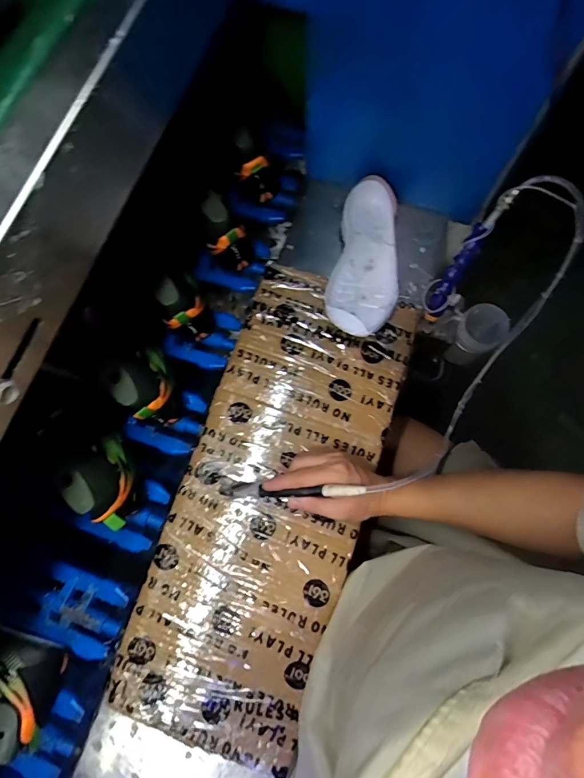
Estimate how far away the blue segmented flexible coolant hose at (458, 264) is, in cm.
55.0
